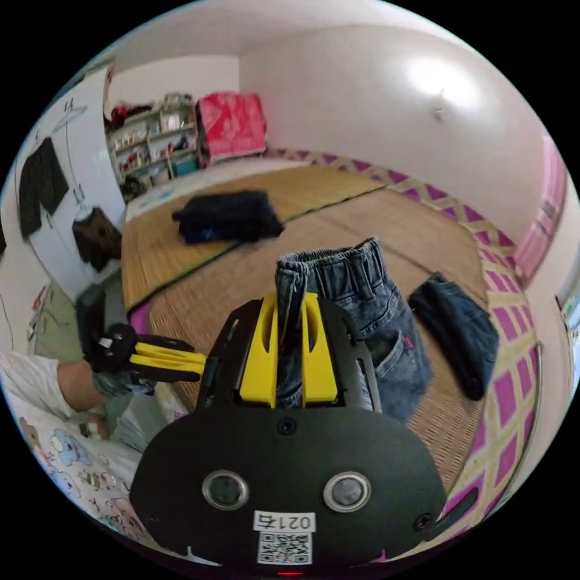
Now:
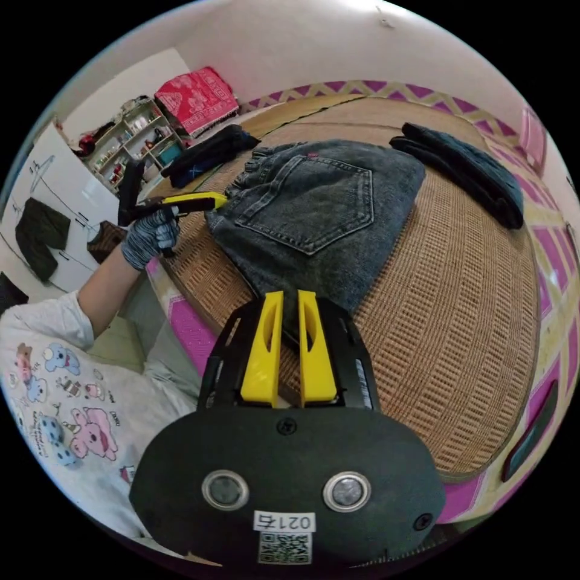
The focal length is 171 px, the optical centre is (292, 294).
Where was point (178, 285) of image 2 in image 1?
[187, 404]
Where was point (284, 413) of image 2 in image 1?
on the gripper
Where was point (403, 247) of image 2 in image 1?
hidden
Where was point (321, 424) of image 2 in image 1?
on the gripper
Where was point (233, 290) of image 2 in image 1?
hidden
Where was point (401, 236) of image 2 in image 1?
hidden
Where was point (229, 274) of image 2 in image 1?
hidden
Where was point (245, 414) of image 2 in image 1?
on the gripper
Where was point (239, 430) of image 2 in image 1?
on the gripper
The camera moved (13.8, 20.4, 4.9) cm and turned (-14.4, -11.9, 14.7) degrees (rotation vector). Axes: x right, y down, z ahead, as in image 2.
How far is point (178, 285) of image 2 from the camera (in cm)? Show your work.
In image 1: (187, 404)
Lens distortion: too large to triangulate
Depth by eye ≈ 30.5 cm
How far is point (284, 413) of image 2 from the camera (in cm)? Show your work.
In image 1: it moves with the camera, so can't triangulate
Depth by eye ≈ 4.8 cm
